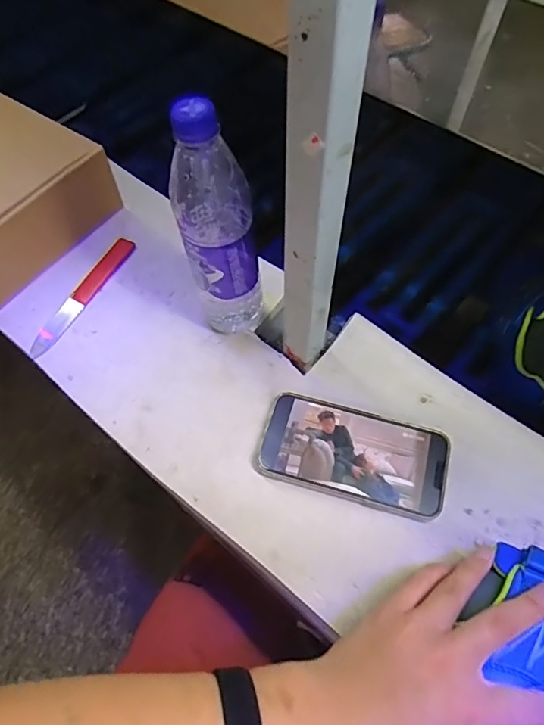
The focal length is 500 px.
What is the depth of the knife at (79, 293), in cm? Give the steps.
Opposite edges: (129, 241), (30, 357)
Real span across the line of sight ≈ 16.6 cm
Span in the image = √((129 - 30)² + (357 - 241)²) = 153 px
Distance from the camera = focal length × real span / span in the image = 500 × 16.6 / 153 = 54.2 cm
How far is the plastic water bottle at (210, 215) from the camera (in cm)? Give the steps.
Opposite edges: (192, 95), (232, 333)
Real span across the line of sight ≈ 20.8 cm
Span in the image = √((232 - 192)² + (333 - 95)²) = 241 px
Distance from the camera = focal length × real span / span in the image = 500 × 20.8 / 241 = 43.2 cm
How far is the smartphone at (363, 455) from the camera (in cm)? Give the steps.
Opposite edges: (264, 431), (446, 479)
Real span across the line of sight ≈ 16.9 cm
Span in the image = √((446 - 264)² + (479 - 431)²) = 188 px
Distance from the camera = focal length × real span / span in the image = 500 × 16.9 / 188 = 44.9 cm
